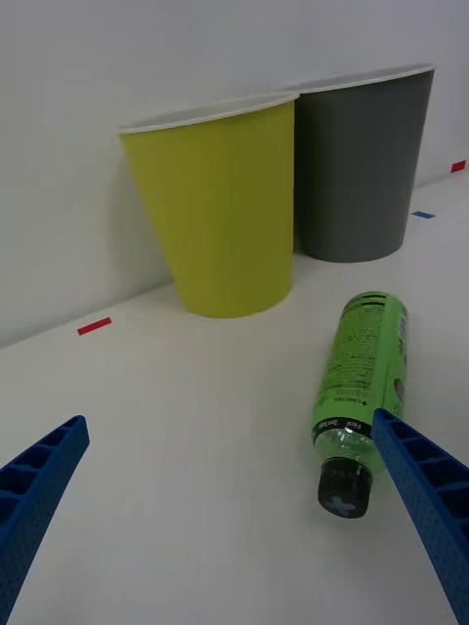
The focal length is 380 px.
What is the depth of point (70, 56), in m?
0.433
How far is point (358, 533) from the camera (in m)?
0.237
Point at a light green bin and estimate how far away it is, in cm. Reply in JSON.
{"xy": [223, 207], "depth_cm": 39.4}
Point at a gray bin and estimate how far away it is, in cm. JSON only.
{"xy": [361, 163], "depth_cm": 46.8}
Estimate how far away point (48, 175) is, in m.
0.470
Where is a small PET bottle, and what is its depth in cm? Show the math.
Location: (362, 386)
Edge pixels: (317, 391), (402, 416)
Size in pixels = sqrt((402 - 317)^2 + (416 - 391)^2) = 89 px
Actual size: about 6.0 cm
Depth = focal length * actual size / size in pixels = 380 * 6.0 / 89 = 25.6 cm
